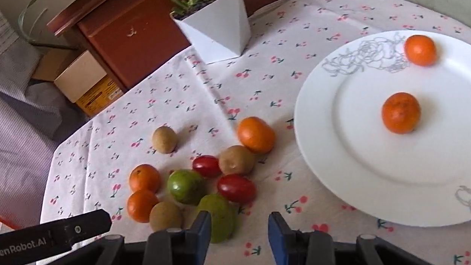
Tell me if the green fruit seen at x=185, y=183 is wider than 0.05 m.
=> No.
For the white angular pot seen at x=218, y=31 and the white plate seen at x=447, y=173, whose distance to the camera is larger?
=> The white angular pot.
